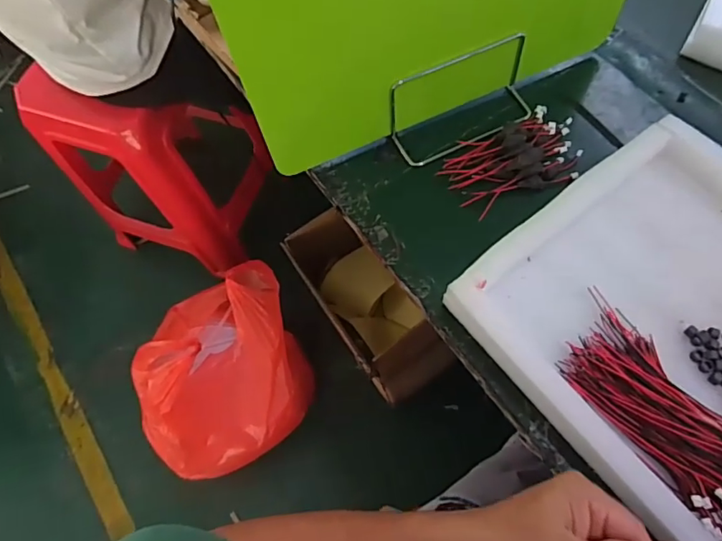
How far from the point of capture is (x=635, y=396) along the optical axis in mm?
376

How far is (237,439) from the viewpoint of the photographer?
0.995 m

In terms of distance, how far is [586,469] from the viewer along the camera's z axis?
38.7 cm

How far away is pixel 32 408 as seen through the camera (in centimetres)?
123.3

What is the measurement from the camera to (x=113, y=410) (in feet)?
3.948

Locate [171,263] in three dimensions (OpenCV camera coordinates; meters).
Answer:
(-0.475, -0.017, 1.331)

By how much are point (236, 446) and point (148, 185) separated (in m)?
0.542

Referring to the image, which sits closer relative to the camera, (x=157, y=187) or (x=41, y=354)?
(x=157, y=187)

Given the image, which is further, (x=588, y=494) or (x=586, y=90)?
(x=586, y=90)

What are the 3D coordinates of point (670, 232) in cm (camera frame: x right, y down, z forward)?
(28.5, -3.5, 45.1)

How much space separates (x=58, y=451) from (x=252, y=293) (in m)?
0.614

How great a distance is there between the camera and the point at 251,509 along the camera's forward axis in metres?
1.075

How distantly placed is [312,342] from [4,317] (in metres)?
0.788

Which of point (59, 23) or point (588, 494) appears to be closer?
point (588, 494)

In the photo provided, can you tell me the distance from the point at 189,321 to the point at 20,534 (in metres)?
0.574

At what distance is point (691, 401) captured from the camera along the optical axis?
0.367 meters

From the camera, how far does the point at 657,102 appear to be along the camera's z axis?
1.772ft

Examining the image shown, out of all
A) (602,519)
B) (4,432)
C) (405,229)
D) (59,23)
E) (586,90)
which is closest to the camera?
(602,519)

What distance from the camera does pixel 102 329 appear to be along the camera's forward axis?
1296 mm

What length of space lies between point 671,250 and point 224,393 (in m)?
0.796

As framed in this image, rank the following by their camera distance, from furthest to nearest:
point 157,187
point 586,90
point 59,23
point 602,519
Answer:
1. point 157,187
2. point 59,23
3. point 586,90
4. point 602,519

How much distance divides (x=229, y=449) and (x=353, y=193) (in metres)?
0.684

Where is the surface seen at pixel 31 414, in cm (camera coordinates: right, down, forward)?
(-75.3, 33.3, 122.9)
